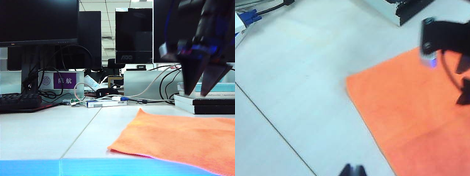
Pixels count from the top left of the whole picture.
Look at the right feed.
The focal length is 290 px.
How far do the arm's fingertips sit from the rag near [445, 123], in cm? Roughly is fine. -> 43
